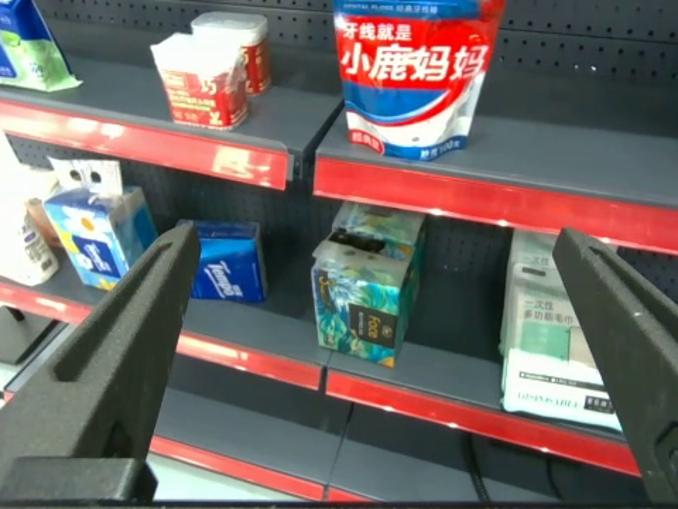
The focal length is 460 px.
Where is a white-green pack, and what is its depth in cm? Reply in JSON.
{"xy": [558, 340], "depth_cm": 68.3}
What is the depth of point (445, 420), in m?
0.69
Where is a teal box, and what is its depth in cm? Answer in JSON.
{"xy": [367, 283], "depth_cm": 62.0}
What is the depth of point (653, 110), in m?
0.55
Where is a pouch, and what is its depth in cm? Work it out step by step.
Location: (410, 71)
Edge pixels: (342, 80), (483, 80)
Size in the image = 483 - 342 = 141 px
Physical size ~ 13.3 cm
Depth = focal length * physical size / size in the image = 460 * 13.3 / 141 = 43.4 cm
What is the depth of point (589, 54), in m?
0.59
